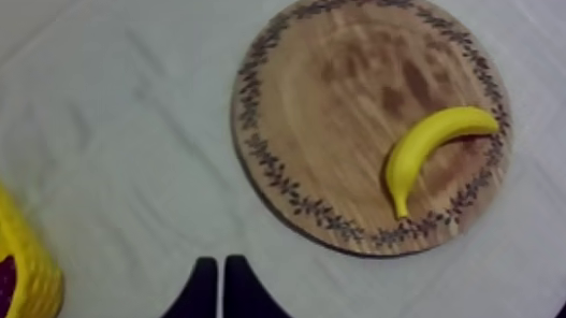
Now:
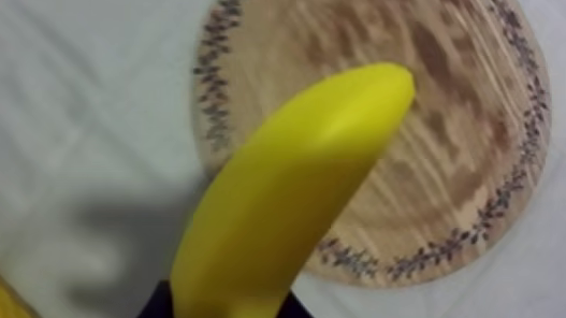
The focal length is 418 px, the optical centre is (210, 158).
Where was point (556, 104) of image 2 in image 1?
[517, 125]
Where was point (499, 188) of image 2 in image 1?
[469, 183]
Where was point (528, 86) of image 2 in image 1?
[493, 110]
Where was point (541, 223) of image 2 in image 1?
[509, 222]
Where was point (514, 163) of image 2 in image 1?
[482, 165]
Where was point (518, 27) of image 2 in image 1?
[486, 68]
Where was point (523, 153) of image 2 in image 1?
[489, 158]
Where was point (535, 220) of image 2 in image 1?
[503, 218]
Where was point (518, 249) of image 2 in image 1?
[488, 242]
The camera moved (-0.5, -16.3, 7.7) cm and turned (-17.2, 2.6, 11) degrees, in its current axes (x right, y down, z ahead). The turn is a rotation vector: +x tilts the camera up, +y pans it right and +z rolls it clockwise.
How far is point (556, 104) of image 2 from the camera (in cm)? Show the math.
Match in image 1: (517, 125)
Lens distortion: too large to triangulate
Depth ≈ 28.1 cm
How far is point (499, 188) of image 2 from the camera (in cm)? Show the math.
Match in image 1: (469, 183)
Lens distortion: too large to triangulate
Depth ≈ 30.0 cm
